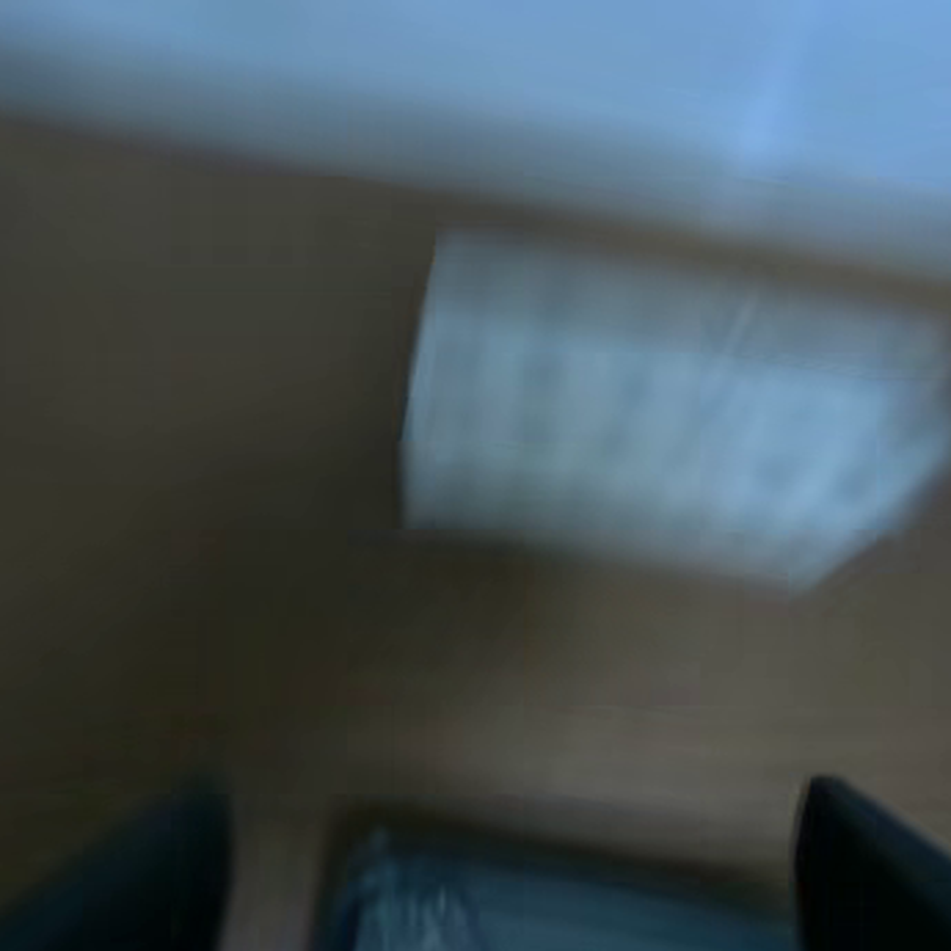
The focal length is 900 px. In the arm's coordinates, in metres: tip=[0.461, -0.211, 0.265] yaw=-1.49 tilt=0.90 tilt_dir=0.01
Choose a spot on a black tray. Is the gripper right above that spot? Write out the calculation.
Black tray: at (525, 924)
Spot straight below the gripper: (438, 886)
Gap right in the picture: about 0.034 m
Gap up in the picture: about -0.013 m
Picture right, in the arm's axes = (cos(yaw), sin(yaw)) = (cos(-1.49), sin(-1.49)) = (0.081, -0.997)
Picture up, in the arm's axes = (-sin(yaw), cos(yaw)) = (0.997, 0.081)
Move = gap right * picture right + gap up * picture up = 0.034 * (0.081, -0.997) + (-0.013) * (0.997, 0.081) = (-0.010, -0.035) m
Goal = tip + move = (0.461, -0.211) + (-0.010, -0.035) = (0.451, -0.246) m
Length of the move = sqrt((-0.010)^2 + (-0.035)^2) = 0.036 m
Lined up (within 0.02 m)? 0.036 >= 0.02, so no
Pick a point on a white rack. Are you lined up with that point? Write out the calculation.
White rack: at (676, 439)
Spot straight below the gripper: (438, 886)
Gap right in the picture: about 0.097 m
Gap up in the picture: about 0.197 m
Picture right, in the arm's axes = (cos(yaw), sin(yaw)) = (cos(-1.49), sin(-1.49)) = (0.081, -0.997)
Picture up, in the arm's axes = (-sin(yaw), cos(yaw)) = (0.997, 0.081)
Move = gap right * picture right + gap up * picture up = 0.097 * (0.081, -0.997) + 0.197 * (0.997, 0.081) = (0.204, -0.081) m
Goal = tip + move = (0.461, -0.211) + (0.204, -0.081) = (0.665, -0.292) m
Length of the move = sqrt(0.204^2 + (-0.081)^2) = 0.219 m
Lined up (within 0.02 m)? 0.219 >= 0.02, so no
